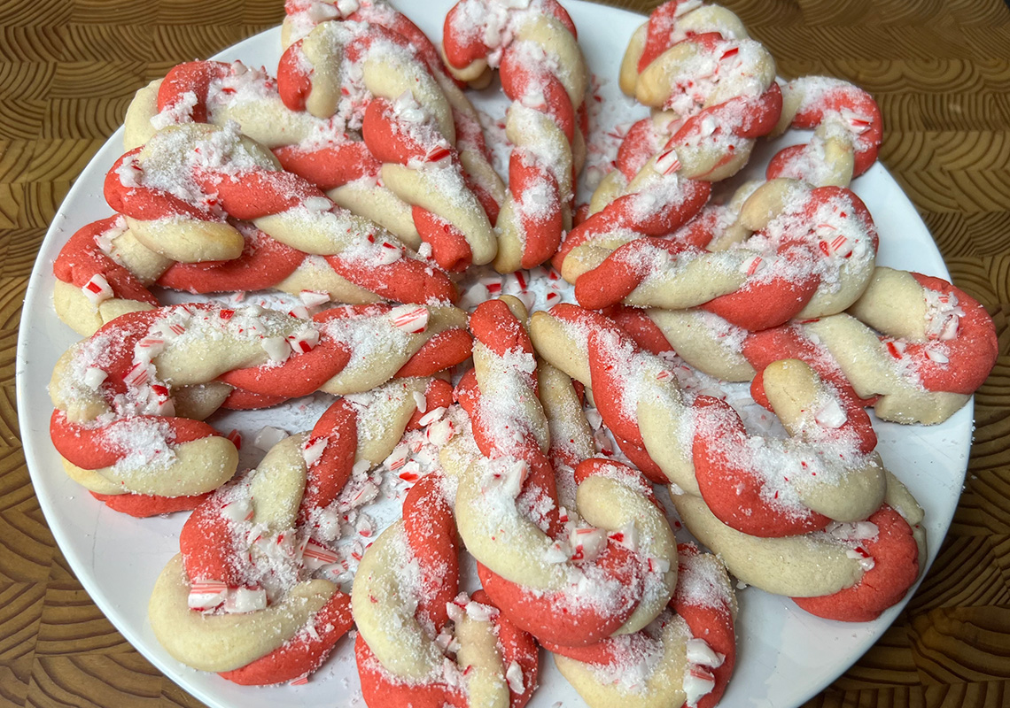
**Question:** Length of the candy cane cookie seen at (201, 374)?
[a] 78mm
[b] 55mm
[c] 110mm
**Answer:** c

